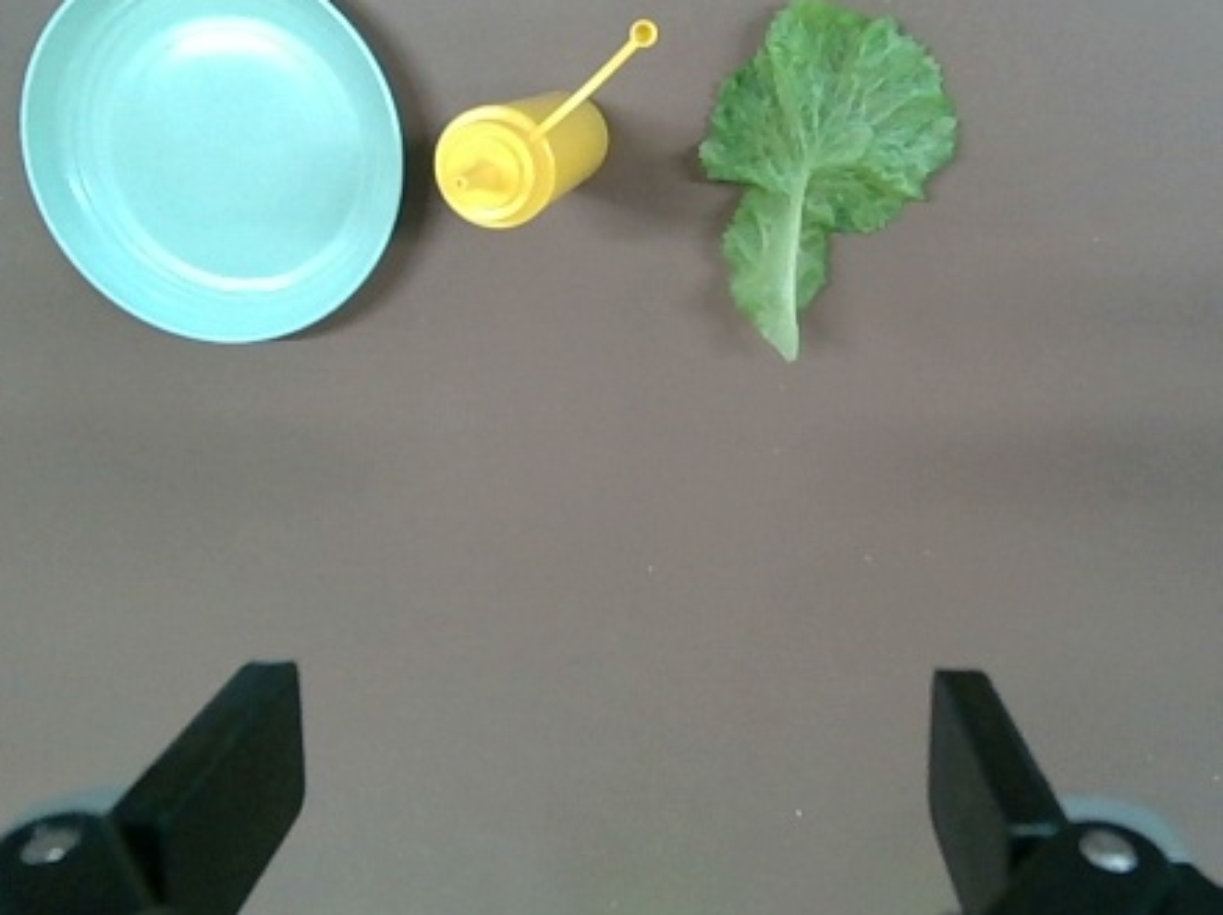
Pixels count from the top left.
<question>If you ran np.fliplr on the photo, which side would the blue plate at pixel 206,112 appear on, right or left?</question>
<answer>right</answer>
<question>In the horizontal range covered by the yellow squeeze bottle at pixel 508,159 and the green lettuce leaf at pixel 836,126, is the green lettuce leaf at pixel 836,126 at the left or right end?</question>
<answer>right</answer>
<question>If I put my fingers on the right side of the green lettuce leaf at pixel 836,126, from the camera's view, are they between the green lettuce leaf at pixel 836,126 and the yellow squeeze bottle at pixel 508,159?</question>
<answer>no</answer>
